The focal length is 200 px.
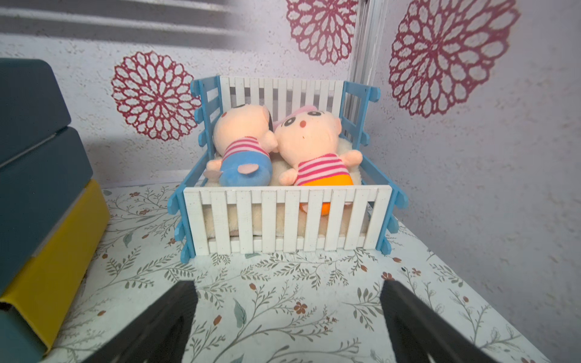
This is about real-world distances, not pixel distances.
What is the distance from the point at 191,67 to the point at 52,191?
1.058ft

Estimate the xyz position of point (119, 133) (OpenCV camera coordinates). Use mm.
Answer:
(-374, -91, 449)

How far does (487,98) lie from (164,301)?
1.240ft

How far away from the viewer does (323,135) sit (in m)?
0.316

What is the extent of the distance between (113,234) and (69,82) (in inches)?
11.92

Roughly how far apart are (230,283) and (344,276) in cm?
15.2

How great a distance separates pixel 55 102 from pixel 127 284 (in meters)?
0.230

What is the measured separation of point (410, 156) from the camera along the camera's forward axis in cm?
37.9

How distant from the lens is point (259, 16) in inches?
16.99

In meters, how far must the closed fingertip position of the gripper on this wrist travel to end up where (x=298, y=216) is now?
0.184

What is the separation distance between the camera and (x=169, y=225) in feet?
1.140

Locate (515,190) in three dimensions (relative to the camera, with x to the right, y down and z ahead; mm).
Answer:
(265, 14, 236)

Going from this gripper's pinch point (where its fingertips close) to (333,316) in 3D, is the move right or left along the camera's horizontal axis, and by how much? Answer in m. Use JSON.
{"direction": "right", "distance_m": 0.051}

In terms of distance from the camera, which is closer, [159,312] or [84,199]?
[159,312]

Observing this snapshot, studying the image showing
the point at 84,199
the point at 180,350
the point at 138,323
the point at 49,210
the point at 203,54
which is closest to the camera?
the point at 138,323

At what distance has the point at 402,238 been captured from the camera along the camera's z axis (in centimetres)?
34.0

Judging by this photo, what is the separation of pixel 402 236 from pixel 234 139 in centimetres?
32.4

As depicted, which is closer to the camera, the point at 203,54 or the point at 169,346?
the point at 169,346

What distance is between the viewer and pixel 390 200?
10.91 inches

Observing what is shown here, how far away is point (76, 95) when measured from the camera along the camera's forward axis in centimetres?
40.3

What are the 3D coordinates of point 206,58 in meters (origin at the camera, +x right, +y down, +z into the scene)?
(-0.175, -0.240, 0.437)

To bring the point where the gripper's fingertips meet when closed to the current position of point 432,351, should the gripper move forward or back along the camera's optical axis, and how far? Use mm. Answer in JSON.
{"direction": "back", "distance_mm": 26}

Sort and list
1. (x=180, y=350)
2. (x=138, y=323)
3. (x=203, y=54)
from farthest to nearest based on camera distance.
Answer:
(x=203, y=54)
(x=180, y=350)
(x=138, y=323)

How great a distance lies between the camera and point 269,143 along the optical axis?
326 millimetres

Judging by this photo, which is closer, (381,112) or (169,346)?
(169,346)

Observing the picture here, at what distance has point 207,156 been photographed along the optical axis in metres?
0.364

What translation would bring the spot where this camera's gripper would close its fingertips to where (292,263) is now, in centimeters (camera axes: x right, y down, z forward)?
(0.6, 6.4, 19.6)
